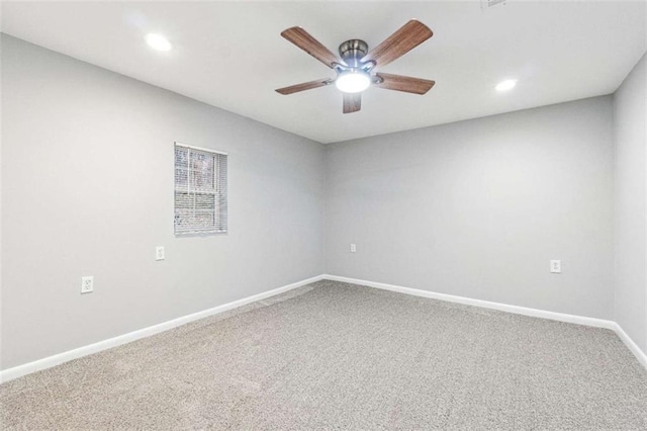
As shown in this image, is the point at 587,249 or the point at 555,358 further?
the point at 587,249

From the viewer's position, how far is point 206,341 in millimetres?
2619

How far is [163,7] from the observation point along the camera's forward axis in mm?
1712

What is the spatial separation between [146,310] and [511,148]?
13.7 feet

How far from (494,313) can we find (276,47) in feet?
11.4

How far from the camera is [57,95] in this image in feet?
7.23

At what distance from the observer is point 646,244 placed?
219cm

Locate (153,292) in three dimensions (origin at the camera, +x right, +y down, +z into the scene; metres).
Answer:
(-1.59, 0.72, 2.77)

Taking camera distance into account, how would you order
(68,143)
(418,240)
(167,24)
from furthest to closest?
1. (418,240)
2. (68,143)
3. (167,24)

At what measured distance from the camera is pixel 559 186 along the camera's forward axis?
3166 millimetres

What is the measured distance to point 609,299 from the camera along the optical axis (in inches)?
116

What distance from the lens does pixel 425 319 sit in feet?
10.5

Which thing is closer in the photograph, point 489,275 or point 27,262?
point 27,262

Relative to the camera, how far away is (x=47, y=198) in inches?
85.0

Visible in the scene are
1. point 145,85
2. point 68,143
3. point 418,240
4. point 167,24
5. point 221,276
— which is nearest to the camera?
point 167,24

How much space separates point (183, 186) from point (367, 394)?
2.54 meters

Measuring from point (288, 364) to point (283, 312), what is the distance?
1173mm

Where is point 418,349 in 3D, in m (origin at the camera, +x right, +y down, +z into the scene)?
(0.79, 1.12, 2.49)

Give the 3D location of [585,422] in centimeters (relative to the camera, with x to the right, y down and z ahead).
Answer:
(144, 113, 162)

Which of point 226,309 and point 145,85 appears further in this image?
point 226,309

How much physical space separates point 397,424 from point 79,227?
2631 mm

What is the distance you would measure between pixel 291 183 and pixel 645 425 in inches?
152

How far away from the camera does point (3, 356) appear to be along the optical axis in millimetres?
1976
